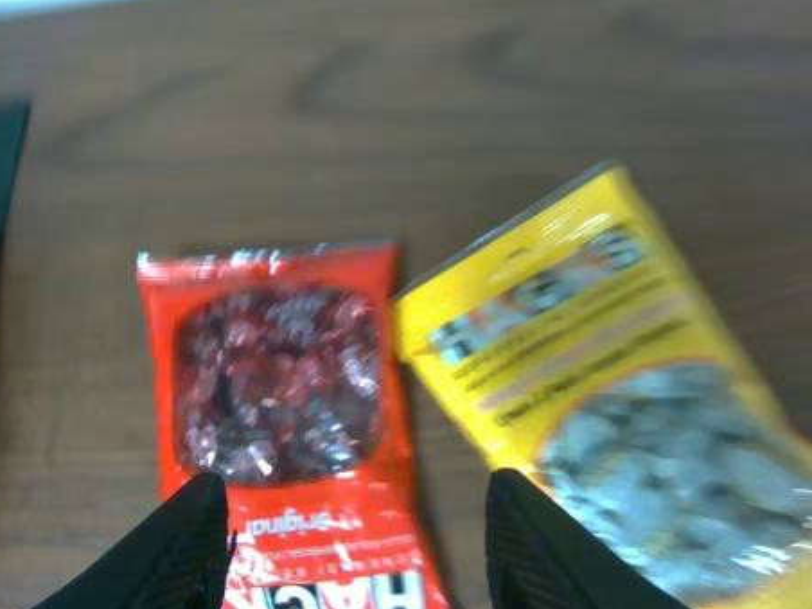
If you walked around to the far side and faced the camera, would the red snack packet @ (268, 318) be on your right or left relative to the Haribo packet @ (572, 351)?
right

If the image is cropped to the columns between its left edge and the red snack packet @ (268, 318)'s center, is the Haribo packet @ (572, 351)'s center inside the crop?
no

